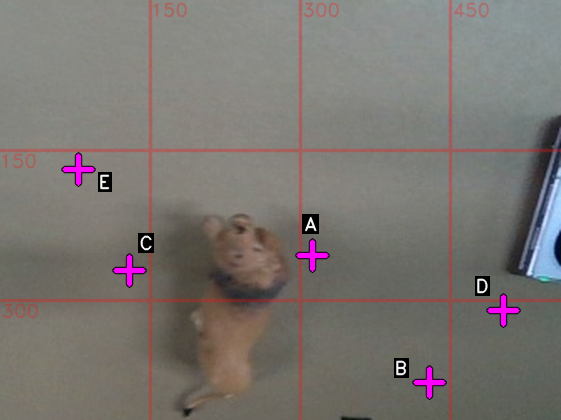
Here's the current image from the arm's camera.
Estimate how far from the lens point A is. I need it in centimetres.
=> Close to 34.4 cm.
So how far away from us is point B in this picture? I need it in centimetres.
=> It's 37.6 cm away.
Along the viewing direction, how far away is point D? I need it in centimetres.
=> Roughly 37.1 cm.
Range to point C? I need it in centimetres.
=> Around 32.8 cm.
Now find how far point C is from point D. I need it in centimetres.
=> 20.3 cm or so.
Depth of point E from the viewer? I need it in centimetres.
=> 31.0 cm from the camera.
